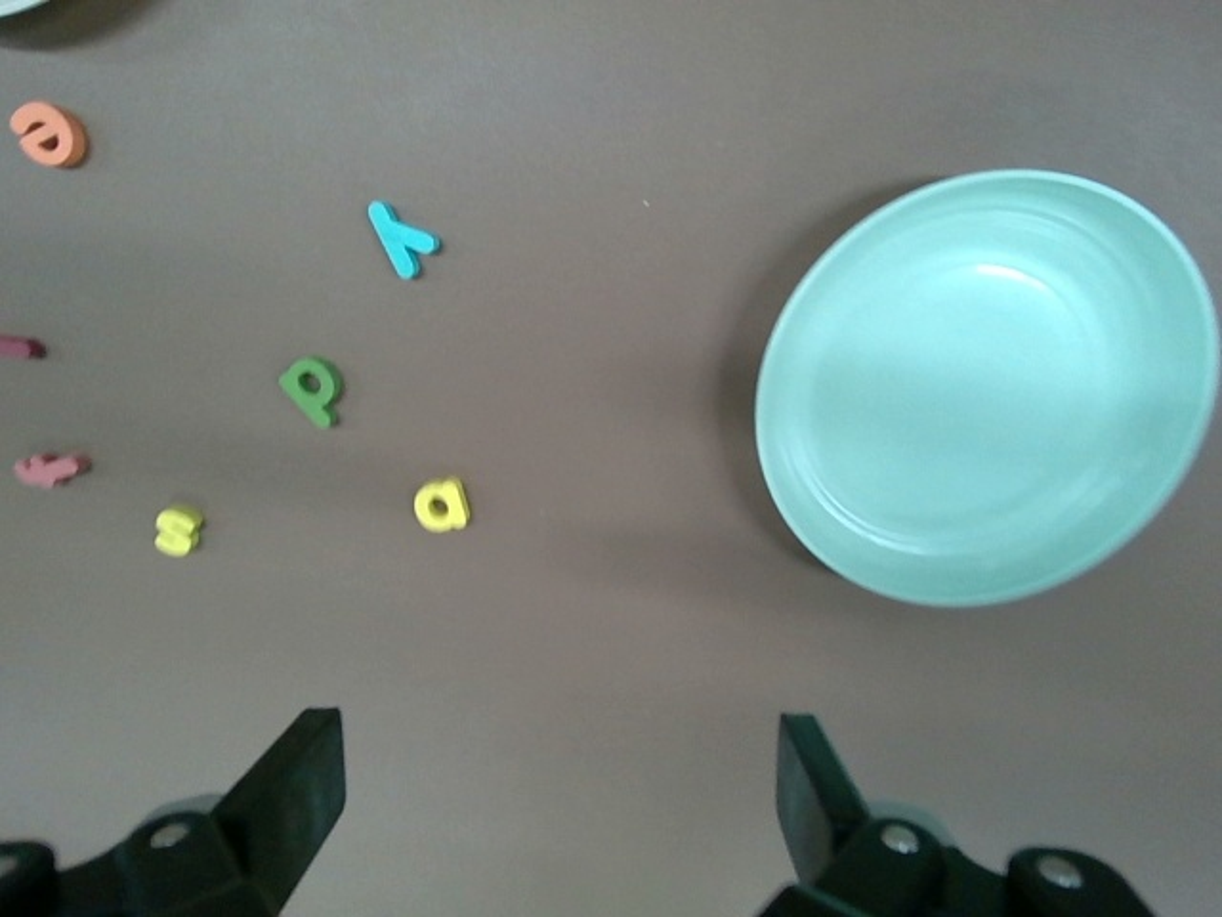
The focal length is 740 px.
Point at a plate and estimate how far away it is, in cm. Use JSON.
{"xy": [993, 383], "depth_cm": 34.3}
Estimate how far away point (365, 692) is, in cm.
42.6
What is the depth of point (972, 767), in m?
0.421
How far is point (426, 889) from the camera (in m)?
0.476
